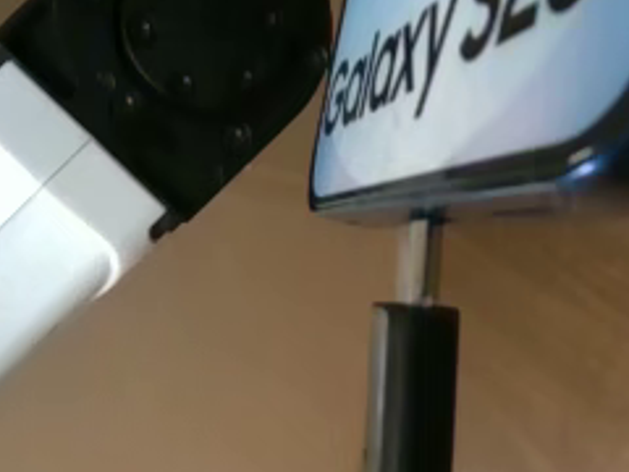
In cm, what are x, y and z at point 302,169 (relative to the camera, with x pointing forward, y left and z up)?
(78.9, 0.8, 6.0)

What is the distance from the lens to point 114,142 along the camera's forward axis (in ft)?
0.666

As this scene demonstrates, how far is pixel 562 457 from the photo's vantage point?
466mm

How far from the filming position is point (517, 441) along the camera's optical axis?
52.3 centimetres

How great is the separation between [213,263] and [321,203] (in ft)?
2.312

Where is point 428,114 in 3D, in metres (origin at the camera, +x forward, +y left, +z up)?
(0.067, -0.009, 0.010)

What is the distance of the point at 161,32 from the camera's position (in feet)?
0.636

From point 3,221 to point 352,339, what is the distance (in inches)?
25.21

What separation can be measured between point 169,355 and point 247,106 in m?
0.634

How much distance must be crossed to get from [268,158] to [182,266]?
0.413 ft

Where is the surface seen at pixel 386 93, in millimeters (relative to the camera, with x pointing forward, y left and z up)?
(80, -7, 13)

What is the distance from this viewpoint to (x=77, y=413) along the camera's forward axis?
0.806m

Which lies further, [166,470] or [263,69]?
[166,470]

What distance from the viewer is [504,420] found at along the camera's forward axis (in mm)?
551

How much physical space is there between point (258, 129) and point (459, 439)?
46.7cm

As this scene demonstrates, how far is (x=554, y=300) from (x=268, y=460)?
42.2 centimetres

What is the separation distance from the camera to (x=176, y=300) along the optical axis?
0.799 metres

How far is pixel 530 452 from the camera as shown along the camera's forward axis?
50.4 centimetres

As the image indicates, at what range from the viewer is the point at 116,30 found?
196 millimetres

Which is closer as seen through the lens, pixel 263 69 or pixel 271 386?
pixel 263 69
